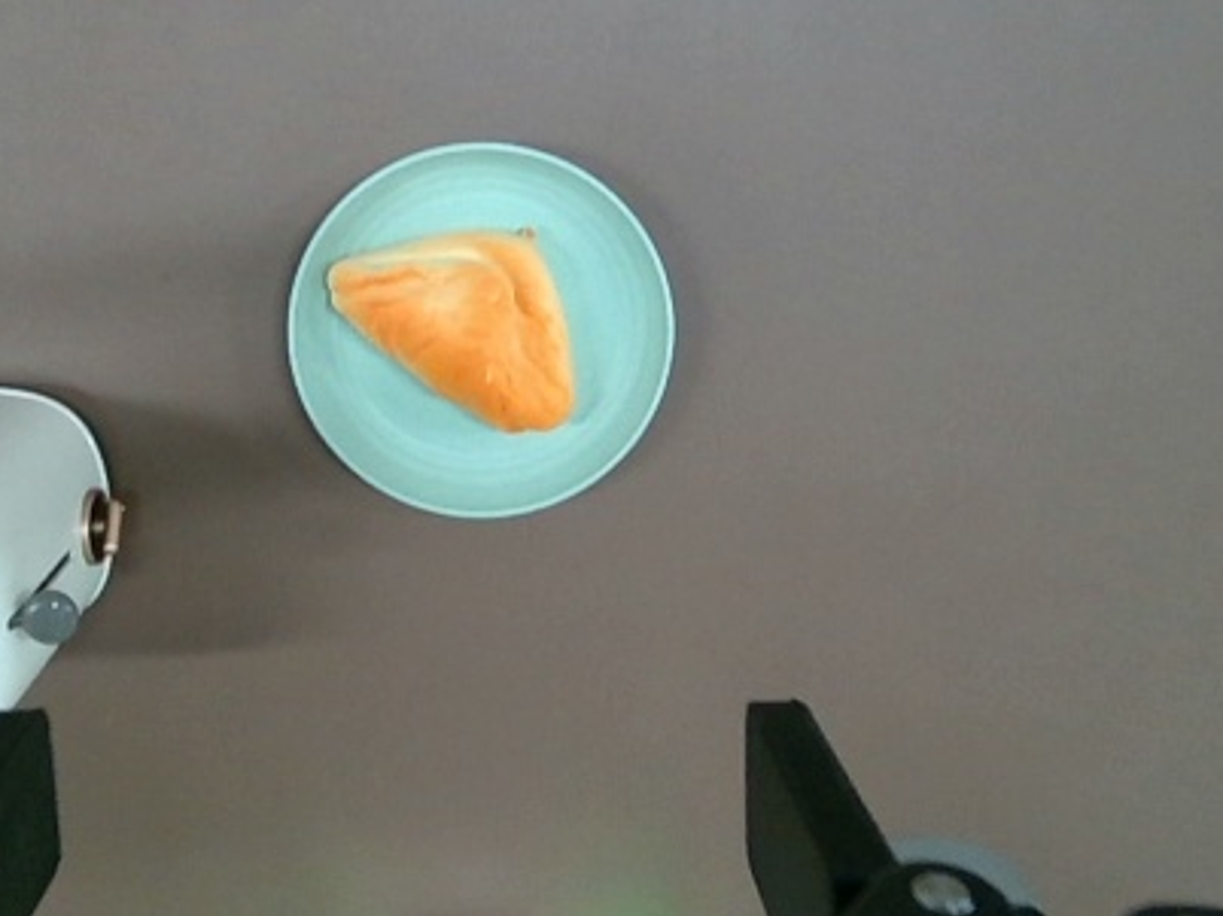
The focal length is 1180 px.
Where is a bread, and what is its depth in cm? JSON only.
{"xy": [460, 305], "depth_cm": 58.2}
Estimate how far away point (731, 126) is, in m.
0.611
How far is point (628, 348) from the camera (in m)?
0.624
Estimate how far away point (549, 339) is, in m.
0.606
